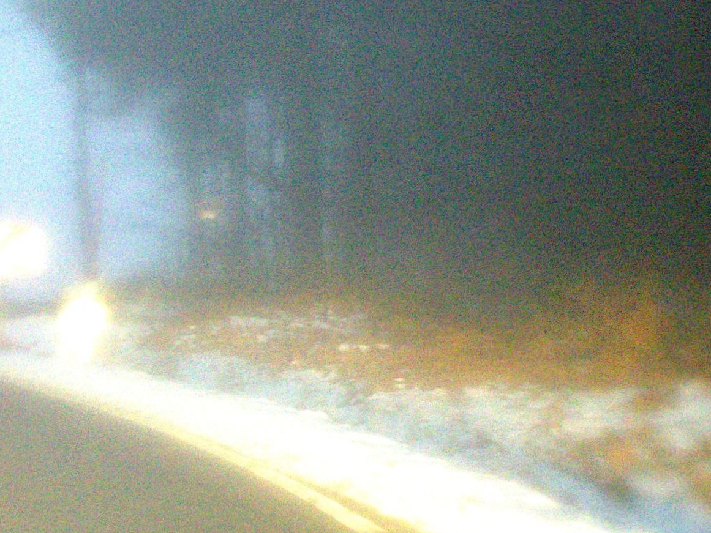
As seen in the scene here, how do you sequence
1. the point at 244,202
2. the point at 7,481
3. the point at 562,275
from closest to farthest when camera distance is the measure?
1. the point at 7,481
2. the point at 562,275
3. the point at 244,202

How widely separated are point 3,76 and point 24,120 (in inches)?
22.9

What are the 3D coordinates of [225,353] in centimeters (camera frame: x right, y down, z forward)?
(-167, 111, 2692)

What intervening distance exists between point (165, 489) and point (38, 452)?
239 centimetres

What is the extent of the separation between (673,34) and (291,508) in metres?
11.1

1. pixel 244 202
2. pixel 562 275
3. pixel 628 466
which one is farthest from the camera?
pixel 244 202

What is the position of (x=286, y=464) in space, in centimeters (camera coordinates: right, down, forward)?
(-44, 124, 1323)

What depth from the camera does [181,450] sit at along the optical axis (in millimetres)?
14523

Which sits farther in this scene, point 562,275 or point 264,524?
point 562,275

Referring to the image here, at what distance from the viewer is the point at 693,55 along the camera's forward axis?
20.2m

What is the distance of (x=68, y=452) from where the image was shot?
575 inches

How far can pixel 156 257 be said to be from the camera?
995 inches

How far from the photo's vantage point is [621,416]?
1743 centimetres

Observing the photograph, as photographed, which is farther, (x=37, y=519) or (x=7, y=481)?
(x=7, y=481)

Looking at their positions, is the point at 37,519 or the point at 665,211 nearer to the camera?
the point at 37,519

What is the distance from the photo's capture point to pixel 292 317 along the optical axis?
3012cm

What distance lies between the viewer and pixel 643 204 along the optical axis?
2076cm

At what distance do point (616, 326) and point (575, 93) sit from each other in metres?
2.67

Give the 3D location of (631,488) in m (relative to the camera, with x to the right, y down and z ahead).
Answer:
(1.85, 1.49, 14.18)

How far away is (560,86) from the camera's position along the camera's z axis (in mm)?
22587

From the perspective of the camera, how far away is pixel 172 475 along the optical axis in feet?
42.5

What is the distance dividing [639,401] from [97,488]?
21.7 ft

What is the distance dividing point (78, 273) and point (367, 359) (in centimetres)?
409
